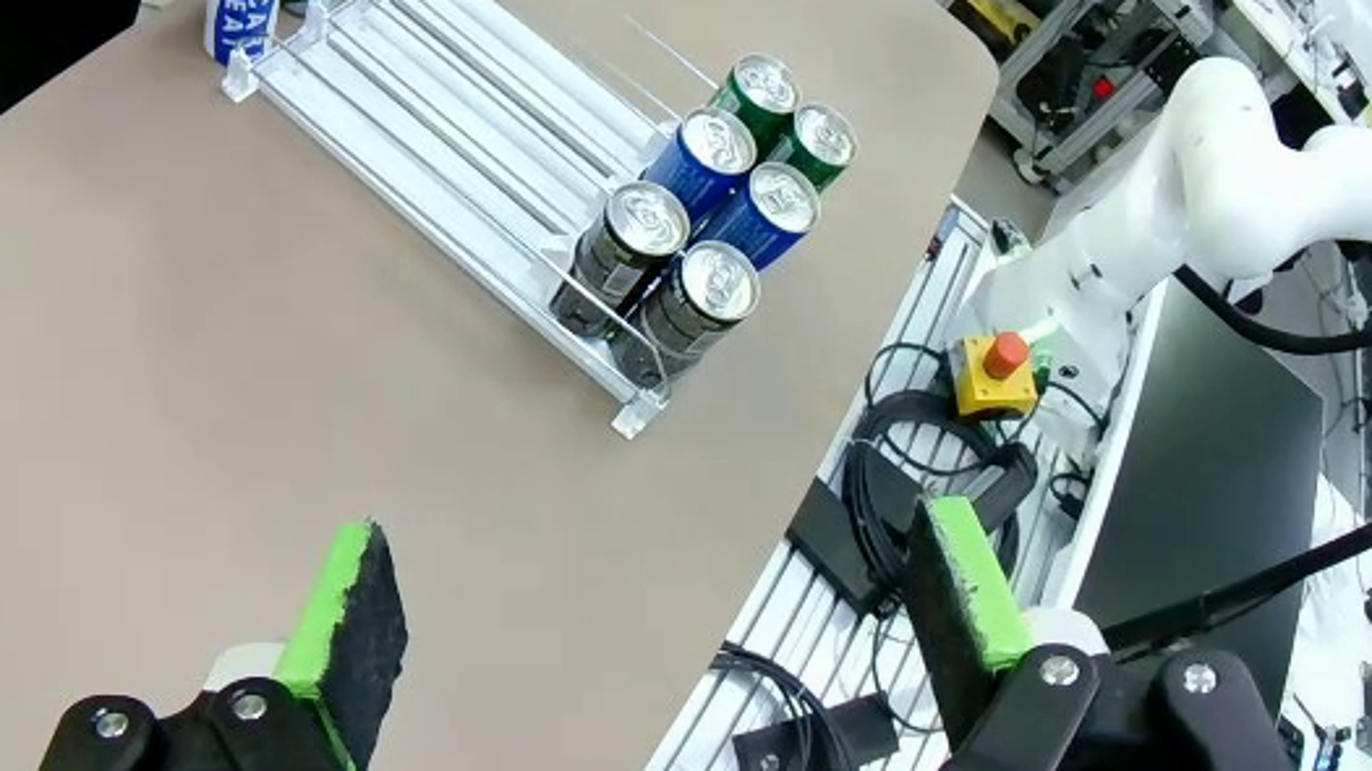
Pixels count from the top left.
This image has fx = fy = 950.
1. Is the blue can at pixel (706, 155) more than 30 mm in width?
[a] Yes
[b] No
a
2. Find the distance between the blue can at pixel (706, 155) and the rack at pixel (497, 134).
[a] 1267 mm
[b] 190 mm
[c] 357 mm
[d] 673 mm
b
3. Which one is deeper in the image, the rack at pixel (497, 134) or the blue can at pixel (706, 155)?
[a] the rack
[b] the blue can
a
